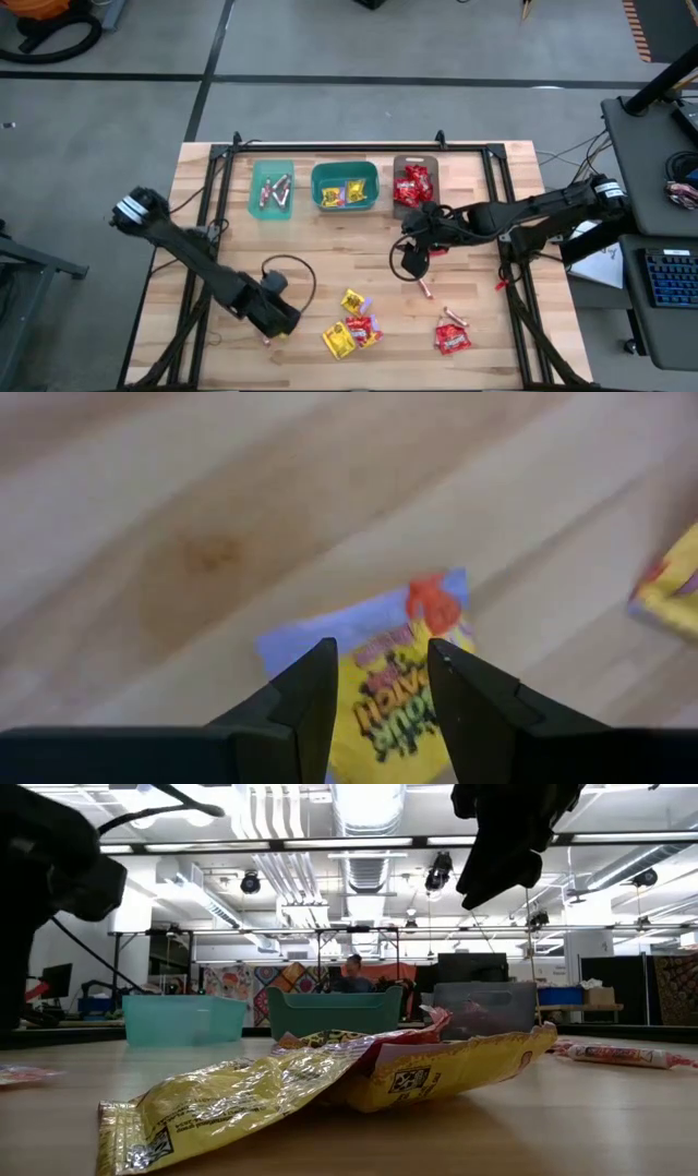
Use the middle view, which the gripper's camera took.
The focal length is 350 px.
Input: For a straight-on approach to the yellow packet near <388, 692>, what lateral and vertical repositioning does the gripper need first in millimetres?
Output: right 4 millimeters, then down 26 millimeters
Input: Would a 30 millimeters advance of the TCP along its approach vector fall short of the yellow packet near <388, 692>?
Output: no
